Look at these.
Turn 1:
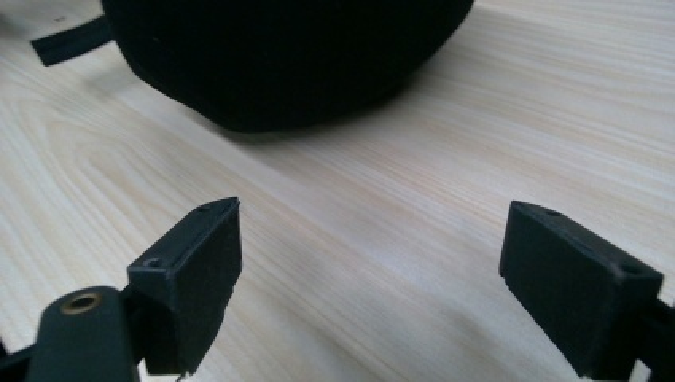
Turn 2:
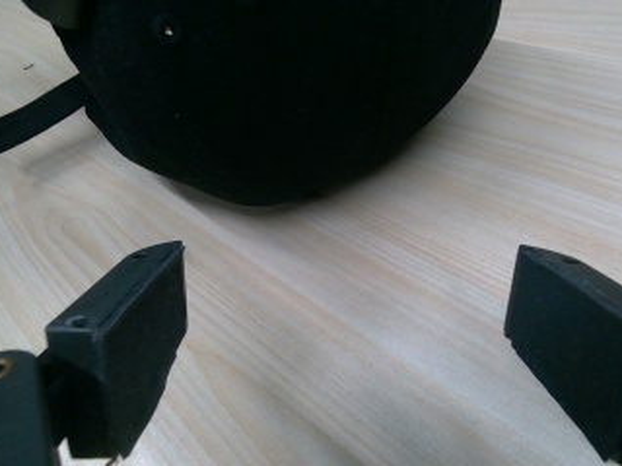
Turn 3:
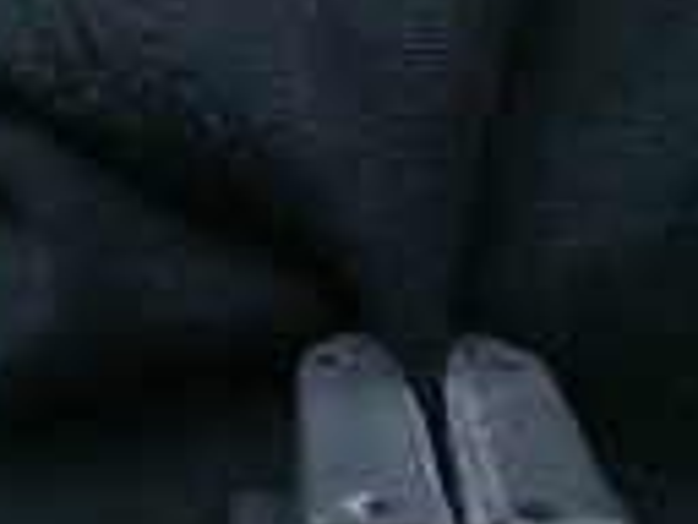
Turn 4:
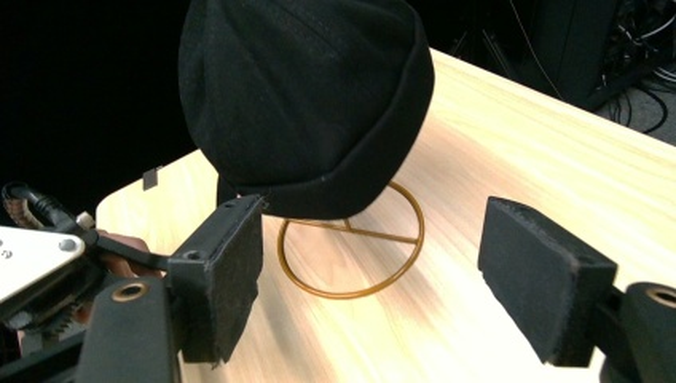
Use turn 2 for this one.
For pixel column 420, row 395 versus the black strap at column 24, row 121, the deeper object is the black strap at column 24, row 121.
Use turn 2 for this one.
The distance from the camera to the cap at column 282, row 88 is 13.3 cm.
